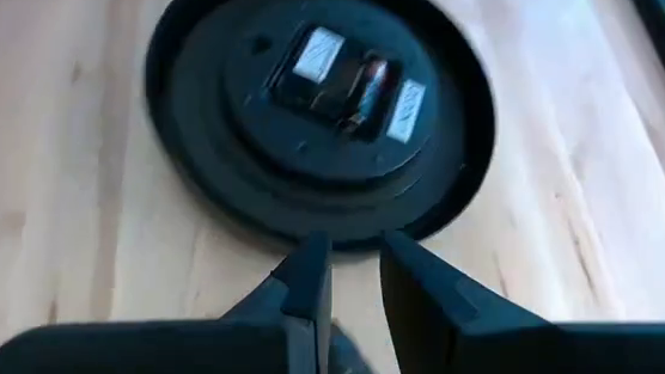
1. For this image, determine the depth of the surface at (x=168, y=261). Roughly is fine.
~20 centimetres
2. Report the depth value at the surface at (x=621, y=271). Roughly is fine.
~26 centimetres
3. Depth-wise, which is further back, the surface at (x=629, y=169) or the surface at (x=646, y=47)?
The surface at (x=646, y=47)
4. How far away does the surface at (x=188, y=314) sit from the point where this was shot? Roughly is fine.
~19 centimetres
